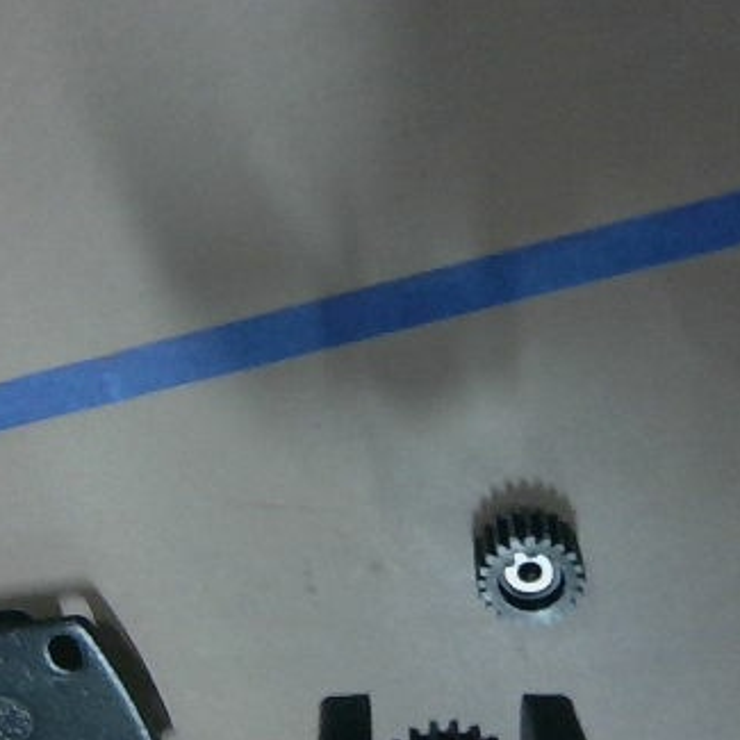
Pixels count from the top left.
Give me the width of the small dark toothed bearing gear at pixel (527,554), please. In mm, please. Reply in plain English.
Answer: I'd estimate 21 mm.
